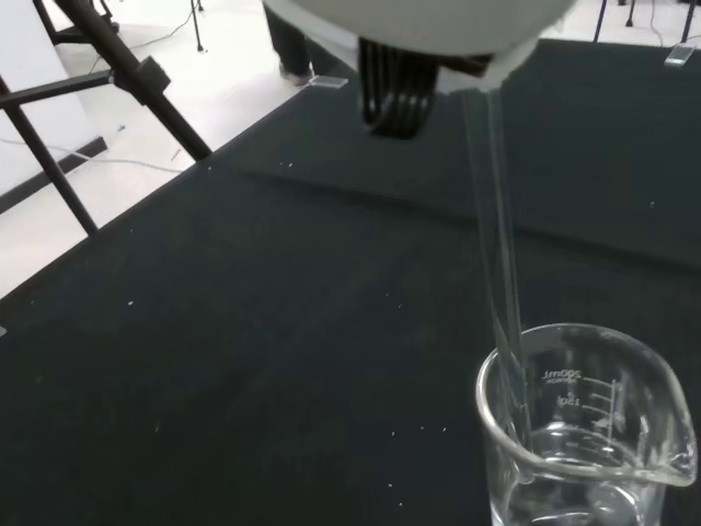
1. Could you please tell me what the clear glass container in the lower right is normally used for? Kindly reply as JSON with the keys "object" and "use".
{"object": "glass beaker", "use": "holding, mixing and roughly measuring liquids"}
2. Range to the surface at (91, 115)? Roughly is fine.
about 2.79 m
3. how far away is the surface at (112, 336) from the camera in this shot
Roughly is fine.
about 0.45 m
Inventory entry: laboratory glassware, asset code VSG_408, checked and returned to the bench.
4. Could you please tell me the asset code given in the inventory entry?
The code is VSG_408.
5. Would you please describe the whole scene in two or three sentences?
A clear, slender rod-like object extends down from below a white device at the top and into a glass beaker at the lower right. The beaker stands on a large dark surface with a few creases and small specks. Behind it are a pale floor, some cables, and black poles or stand legs.
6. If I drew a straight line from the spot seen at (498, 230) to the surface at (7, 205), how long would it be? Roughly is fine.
about 2.25 m
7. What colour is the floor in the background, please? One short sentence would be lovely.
The floor is white.
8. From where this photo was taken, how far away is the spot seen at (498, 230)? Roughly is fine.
about 0.46 m
